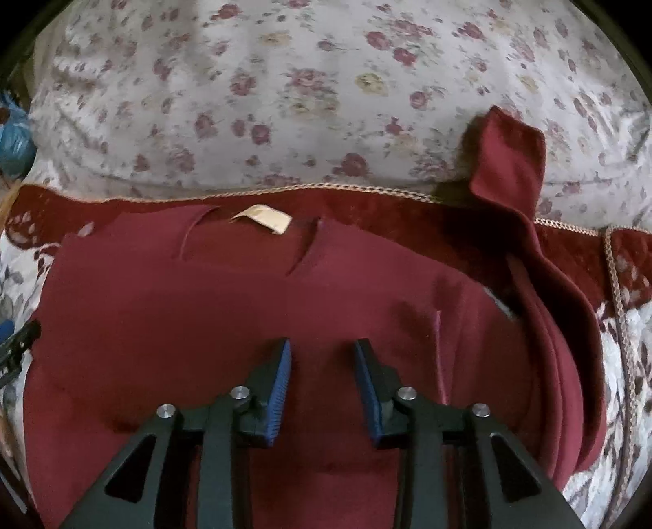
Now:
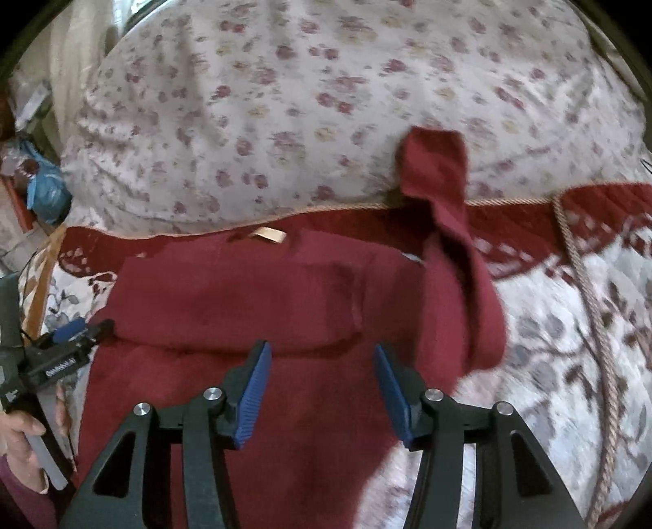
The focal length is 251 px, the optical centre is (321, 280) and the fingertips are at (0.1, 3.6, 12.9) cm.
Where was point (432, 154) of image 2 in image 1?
[512, 152]
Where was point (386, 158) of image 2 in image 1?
[451, 137]
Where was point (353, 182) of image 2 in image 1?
[399, 158]
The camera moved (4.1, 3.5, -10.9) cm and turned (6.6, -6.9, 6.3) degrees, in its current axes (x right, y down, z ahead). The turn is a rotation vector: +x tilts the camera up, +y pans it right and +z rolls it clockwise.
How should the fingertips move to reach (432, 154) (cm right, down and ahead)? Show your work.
In image 1: (512, 152)
Lens distortion: too large to triangulate
Depth by eye ≈ 25.7 cm
Right of the camera ≈ 13.6 cm
Down from the camera ≈ -15.4 cm
Offset = (right, down, depth) - fingertips = (13.6, -15.4, 25.7) - (0.1, 3.6, 12.9) = (13.5, -19.0, 12.8) cm
Between the fingers? no
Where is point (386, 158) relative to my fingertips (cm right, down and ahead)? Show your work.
In image 1: (451, 137)
Lens distortion: too large to triangulate
Depth by eye ≈ 28.3 cm
Right of the camera ≈ 8.2 cm
Down from the camera ≈ -15.5 cm
Offset = (right, down, depth) - fingertips = (8.2, -15.5, 28.3) - (0.1, 3.6, 12.9) = (8.1, -19.1, 15.4) cm
Between the fingers? no
